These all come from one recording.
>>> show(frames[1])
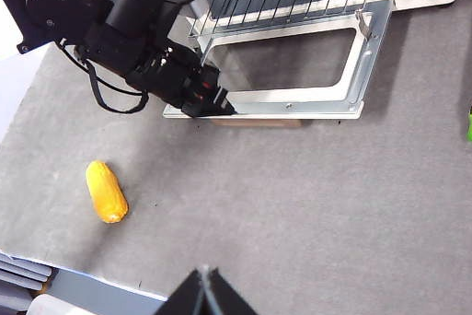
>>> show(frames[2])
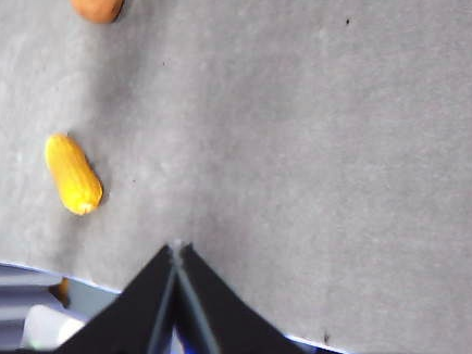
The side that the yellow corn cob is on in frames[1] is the left.
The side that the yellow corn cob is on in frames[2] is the left.
